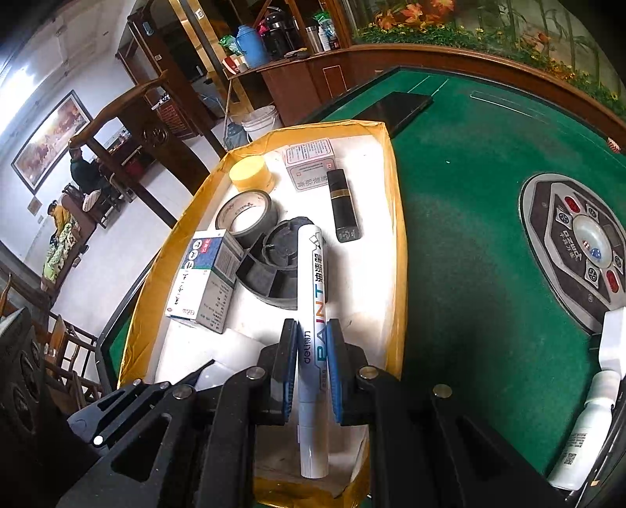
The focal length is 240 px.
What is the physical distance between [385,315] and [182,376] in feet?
0.523

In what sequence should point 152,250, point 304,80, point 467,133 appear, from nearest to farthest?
point 467,133, point 304,80, point 152,250

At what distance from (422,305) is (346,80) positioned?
4.699 ft

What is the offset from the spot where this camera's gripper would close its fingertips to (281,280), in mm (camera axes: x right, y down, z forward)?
(-21, -25, 25)

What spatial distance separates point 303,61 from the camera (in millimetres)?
982

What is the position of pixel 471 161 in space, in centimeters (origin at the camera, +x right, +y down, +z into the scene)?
(16.8, -10.7, 19.6)

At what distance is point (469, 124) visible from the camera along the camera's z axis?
233 mm

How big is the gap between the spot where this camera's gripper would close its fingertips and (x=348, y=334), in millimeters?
27

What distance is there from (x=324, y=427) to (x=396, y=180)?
149 millimetres

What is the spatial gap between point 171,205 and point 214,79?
1284mm

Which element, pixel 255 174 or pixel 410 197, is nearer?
pixel 410 197

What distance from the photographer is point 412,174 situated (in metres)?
0.207

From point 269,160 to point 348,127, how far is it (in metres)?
0.098

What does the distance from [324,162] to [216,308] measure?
152mm

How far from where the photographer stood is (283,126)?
5.545 ft

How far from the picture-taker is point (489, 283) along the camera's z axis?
13.3cm

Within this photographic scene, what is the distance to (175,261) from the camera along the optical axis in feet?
0.641

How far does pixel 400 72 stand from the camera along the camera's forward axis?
406mm

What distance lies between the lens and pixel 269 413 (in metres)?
0.064

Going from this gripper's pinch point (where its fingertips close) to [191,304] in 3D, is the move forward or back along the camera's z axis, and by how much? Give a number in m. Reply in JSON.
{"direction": "forward", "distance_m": 0.020}

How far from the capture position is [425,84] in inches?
13.18

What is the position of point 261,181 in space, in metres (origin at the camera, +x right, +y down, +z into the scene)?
(-0.049, -0.079, 0.222)

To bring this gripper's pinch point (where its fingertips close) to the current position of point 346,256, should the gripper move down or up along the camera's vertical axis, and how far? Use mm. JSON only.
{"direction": "up", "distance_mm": 41}

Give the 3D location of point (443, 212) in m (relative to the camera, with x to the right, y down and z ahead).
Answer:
(0.108, -0.042, 0.175)

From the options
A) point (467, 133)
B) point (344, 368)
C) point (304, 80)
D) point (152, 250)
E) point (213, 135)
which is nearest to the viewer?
point (344, 368)

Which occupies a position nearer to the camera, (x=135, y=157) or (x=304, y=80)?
(x=304, y=80)

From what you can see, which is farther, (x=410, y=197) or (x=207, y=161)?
(x=207, y=161)
